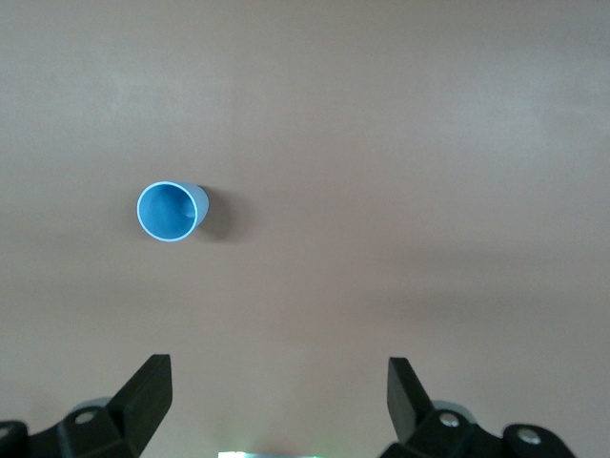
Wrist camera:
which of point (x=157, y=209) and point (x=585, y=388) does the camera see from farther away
point (x=585, y=388)
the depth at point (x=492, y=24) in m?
0.520
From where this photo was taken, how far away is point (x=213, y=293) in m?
0.604
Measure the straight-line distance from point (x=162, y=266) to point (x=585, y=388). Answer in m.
0.750
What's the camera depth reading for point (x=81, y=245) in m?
0.589
